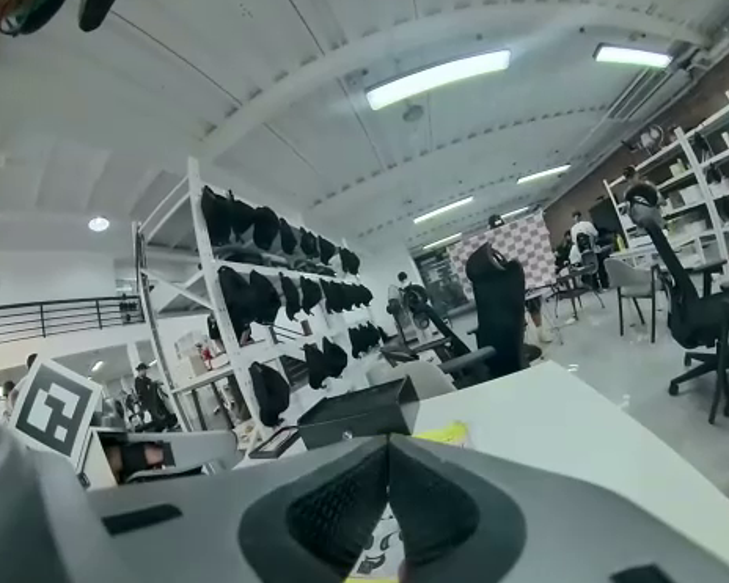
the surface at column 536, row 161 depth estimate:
353 centimetres
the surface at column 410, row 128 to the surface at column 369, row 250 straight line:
260 centimetres
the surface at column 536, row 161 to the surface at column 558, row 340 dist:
349 centimetres
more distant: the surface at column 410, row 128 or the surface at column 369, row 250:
The surface at column 369, row 250
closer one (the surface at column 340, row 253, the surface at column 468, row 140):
The surface at column 340, row 253
